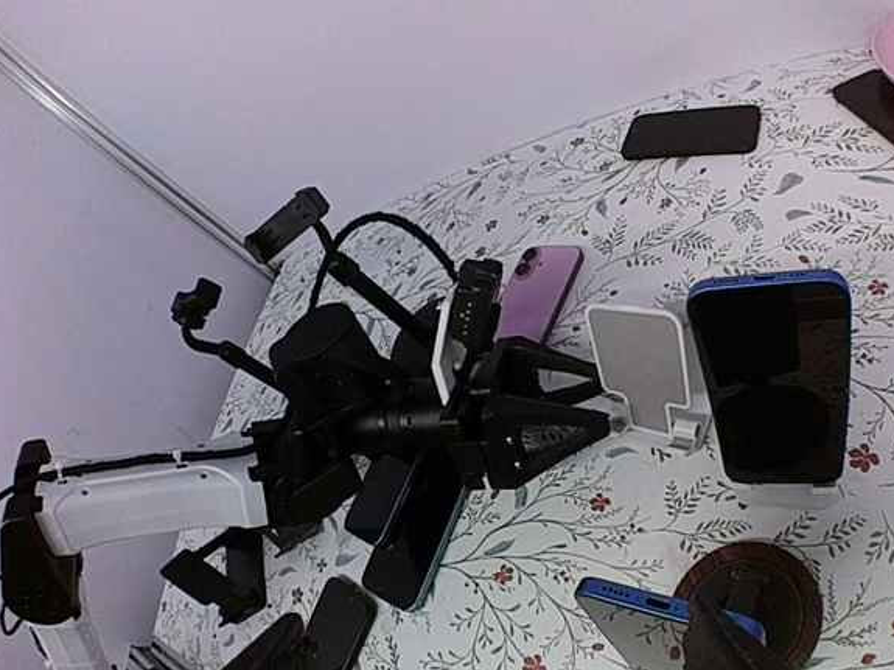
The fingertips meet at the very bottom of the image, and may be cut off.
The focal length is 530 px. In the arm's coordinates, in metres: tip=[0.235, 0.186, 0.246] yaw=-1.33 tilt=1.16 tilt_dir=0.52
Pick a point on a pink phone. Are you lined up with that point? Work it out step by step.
Pink phone: pixel (537, 286)
Going straight down, the gripper lands at: (726, 660)
Offset right in the image ≈ -0.096 m
Offset up in the image ≈ 0.336 m
Image right, in the arm's axes = (cos(yaw), sin(yaw)) = (cos(-1.33), sin(-1.33)) = (0.238, -0.971)
Image up, in the arm's axes = (-sin(yaw), cos(yaw)) = (0.971, 0.238)
Move = offset right × image right + offset up × image up = -0.096 × (0.238, -0.971) + 0.336 × (0.971, 0.238) = (0.303, 0.173) m
Goal = tip + move = (0.235, 0.186) + (0.303, 0.173) = (0.538, 0.359) m
Distance to move = √(0.303² + 0.173²) = 0.349 m
Lined up (within 0.02 m)? 0.349 ≥ 0.02, so no
